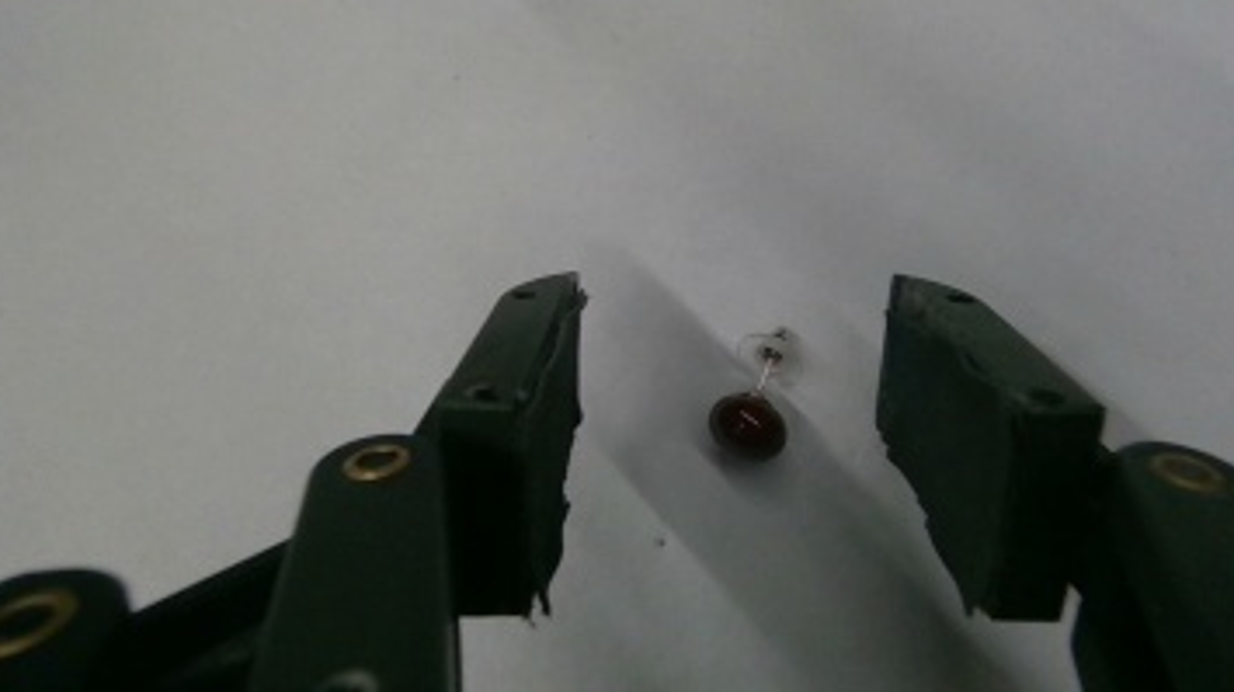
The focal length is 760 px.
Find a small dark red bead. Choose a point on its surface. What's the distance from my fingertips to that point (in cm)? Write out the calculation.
Where the fingertips would meet: at (715, 318), depth ≈ 11.2 cm
Small dark red bead: at (745, 422), depth ≈ 10.8 cm
Forward = object depth - fingertip depth = 10.8 - 11.2 = -0.4 cm
Right of the fingertips ≈ 0.4 cm
Down from the fingertips ≈ 1.5 cm
Total distance = sqrt(forward^2 + right^2 + down^2) = sqrt((-0.4)^2 + 0.4^2 + 1.5^2) = 1.6 cm
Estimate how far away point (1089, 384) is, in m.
0.107
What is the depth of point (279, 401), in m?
0.128
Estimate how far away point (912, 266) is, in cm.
11.6
